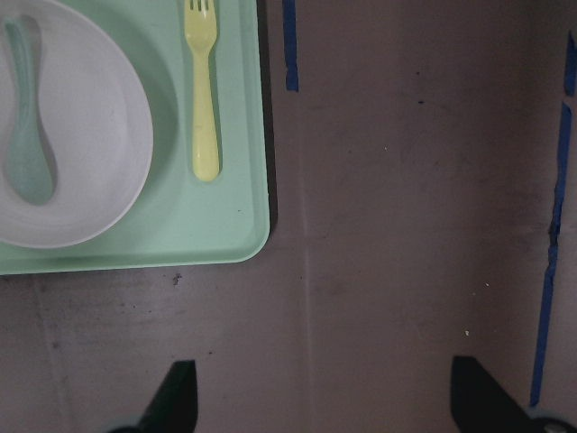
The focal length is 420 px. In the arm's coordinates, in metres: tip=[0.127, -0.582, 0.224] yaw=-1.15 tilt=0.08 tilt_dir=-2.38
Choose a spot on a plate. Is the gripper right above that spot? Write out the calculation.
Plate: at (93, 103)
Going straight down, the gripper lands at: (299, 238)
Error right in the picture: about -0.168 m
Error up in the picture: about 0.122 m
Picture right, in the arm's axes = (cos(yaw), sin(yaw)) = (cos(-1.15), sin(-1.15)) = (0.408, -0.913)
Picture up, in the arm's axes = (-sin(yaw), cos(yaw)) = (0.913, 0.408)
Move = error right * picture right + error up * picture up = -0.168 * (0.408, -0.913) + 0.122 * (0.913, 0.408) = (0.043, 0.203) m
New position = tip + move = (0.127, -0.582) + (0.043, 0.203) = (0.170, -0.379) m
Distance to move = sqrt(0.043^2 + 0.203^2) = 0.208 m
Lined up (within 0.02 m)? 0.208 >= 0.02, so no
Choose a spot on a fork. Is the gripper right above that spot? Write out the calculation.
Fork: at (201, 32)
Going straight down, the gripper lands at: (299, 238)
Error right in the picture: about -0.075 m
Error up in the picture: about 0.175 m
Picture right, in the arm's axes = (cos(yaw), sin(yaw)) = (cos(-1.15), sin(-1.15)) = (0.408, -0.913)
Picture up, in the arm's axes = (-sin(yaw), cos(yaw)) = (0.913, 0.408)
Move = error right * picture right + error up * picture up = -0.075 * (0.408, -0.913) + 0.175 * (0.913, 0.408) = (0.129, 0.140) m
New position = tip + move = (0.127, -0.582) + (0.129, 0.140) = (0.256, -0.442) m
Distance to move = sqrt(0.129^2 + 0.140^2) = 0.190 m
Lined up (within 0.02 m)? 0.190 >= 0.02, so no
